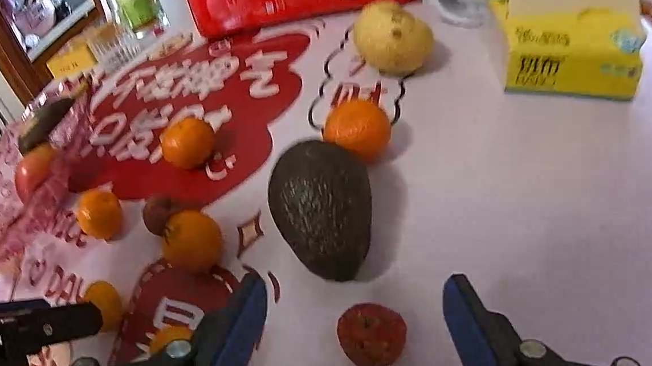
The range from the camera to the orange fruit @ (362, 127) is 8.4 in.
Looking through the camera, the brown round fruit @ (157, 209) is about 8.2 in away.
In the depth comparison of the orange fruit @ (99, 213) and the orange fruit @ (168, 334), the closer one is the orange fruit @ (168, 334).
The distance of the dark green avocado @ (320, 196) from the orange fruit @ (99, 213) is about 7.1 in.
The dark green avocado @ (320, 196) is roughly 2.1 in across.
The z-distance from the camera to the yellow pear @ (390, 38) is 10.0 in.
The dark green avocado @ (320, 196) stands 2.0 in high.
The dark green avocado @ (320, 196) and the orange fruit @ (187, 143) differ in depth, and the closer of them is the dark green avocado.
